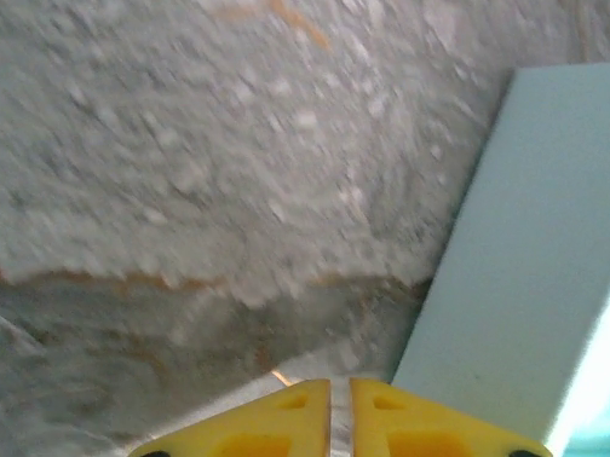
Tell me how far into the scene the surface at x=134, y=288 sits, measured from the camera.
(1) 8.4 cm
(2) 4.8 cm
(1)
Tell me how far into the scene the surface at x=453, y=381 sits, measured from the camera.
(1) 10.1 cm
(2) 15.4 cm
(1)
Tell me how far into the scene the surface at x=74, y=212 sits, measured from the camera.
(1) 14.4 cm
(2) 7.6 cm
(2)
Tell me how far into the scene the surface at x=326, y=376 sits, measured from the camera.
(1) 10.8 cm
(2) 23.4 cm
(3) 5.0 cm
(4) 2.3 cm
(1)
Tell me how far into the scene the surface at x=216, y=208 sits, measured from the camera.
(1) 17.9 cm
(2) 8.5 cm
(2)
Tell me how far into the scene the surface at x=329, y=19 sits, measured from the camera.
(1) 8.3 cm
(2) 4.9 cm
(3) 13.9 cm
(1)
